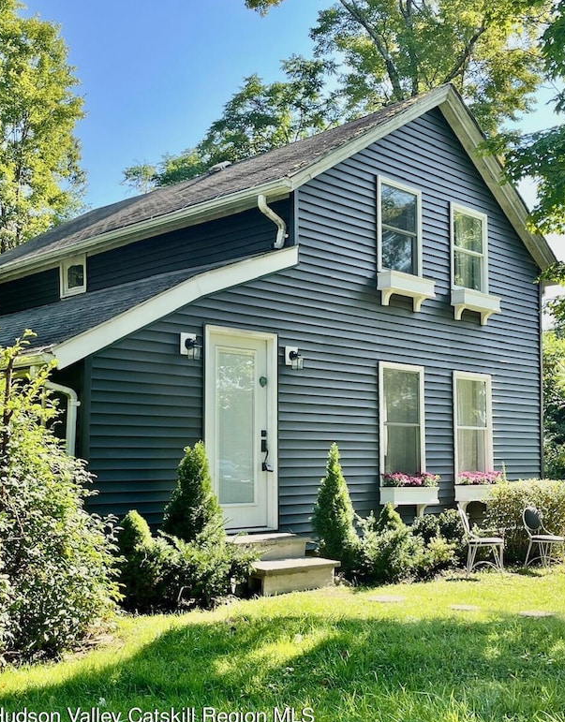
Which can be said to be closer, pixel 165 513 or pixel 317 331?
pixel 165 513

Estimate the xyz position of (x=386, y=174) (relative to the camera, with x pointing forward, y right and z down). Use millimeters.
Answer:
(11313, 1535, -2750)

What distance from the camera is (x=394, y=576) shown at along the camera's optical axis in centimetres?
855

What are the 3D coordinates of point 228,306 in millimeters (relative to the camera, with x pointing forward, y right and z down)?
(8641, -612, -612)

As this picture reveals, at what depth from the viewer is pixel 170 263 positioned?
1073 centimetres

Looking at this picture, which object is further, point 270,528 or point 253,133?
point 253,133

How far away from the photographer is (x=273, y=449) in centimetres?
913

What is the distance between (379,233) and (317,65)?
1814 centimetres

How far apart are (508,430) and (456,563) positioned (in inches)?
158

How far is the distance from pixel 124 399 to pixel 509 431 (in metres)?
7.93

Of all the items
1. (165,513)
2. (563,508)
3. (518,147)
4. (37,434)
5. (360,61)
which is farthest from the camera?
(360,61)

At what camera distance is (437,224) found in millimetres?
12171

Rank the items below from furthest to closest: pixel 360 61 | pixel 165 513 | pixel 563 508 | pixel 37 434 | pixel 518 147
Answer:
1. pixel 360 61
2. pixel 563 508
3. pixel 518 147
4. pixel 165 513
5. pixel 37 434

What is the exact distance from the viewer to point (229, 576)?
285 inches

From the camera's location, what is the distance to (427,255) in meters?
11.9

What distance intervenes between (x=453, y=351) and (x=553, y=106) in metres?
4.37

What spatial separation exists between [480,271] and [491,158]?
1893 mm

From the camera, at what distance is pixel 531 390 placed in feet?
46.2

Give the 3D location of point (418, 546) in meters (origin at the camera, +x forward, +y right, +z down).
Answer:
(8.95, 1.59, 2.17)

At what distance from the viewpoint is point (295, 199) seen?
9672 mm

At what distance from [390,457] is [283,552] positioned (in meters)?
2.80

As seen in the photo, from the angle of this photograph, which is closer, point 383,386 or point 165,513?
point 165,513

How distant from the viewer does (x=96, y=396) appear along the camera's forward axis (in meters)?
7.38
